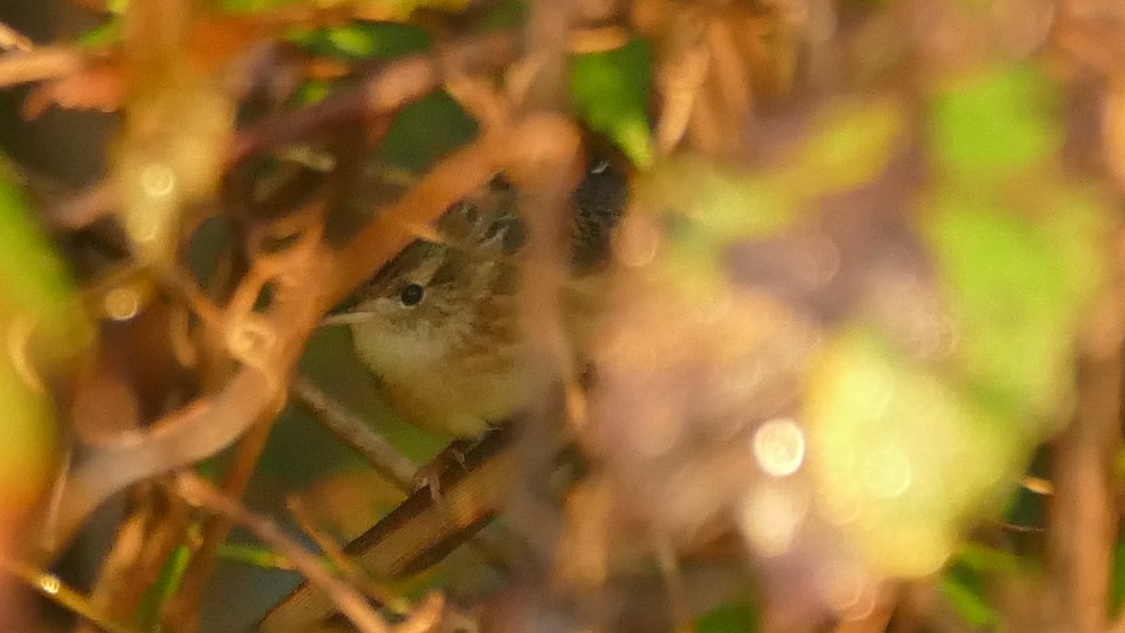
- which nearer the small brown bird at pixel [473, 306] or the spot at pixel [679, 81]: the spot at pixel [679, 81]
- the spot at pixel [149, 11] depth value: 7.9 in
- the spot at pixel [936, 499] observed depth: 7.3 in
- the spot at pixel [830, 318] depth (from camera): 7.5 in
